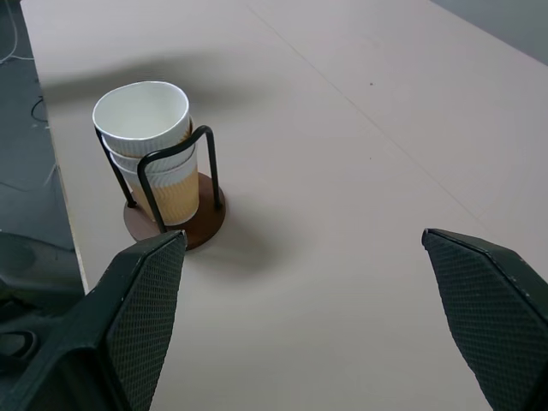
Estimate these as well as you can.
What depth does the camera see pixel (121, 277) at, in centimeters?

6.8 cm

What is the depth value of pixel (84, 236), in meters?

0.334 m

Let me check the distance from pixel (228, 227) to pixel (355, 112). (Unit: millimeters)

251 mm

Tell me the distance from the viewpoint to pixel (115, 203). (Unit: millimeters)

359 mm

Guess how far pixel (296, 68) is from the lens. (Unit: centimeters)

52.7 cm

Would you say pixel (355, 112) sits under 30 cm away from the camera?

no

